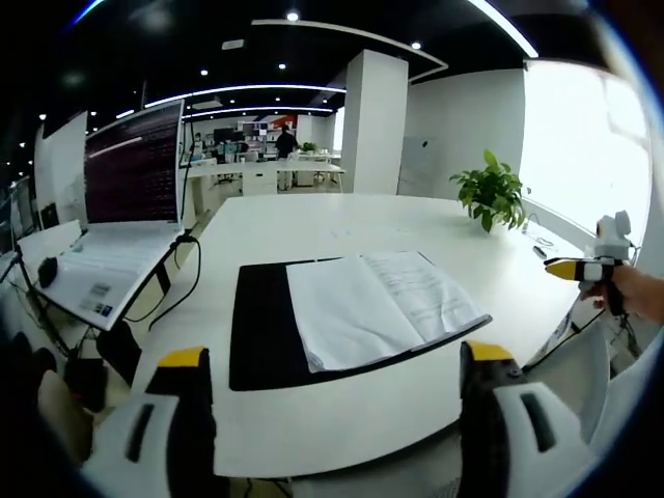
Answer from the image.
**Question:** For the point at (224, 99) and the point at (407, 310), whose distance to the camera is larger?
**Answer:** The point at (224, 99)

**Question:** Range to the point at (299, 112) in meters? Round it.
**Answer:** 6.0 m

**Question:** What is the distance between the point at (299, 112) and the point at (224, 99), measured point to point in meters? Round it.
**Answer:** 2.5 m

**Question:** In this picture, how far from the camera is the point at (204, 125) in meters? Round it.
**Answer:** 5.3 m

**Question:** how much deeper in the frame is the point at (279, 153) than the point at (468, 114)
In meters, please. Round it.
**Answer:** 2.0 m

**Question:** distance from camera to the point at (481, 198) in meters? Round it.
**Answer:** 0.8 m

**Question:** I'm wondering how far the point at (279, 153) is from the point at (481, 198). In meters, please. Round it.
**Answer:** 4.2 m

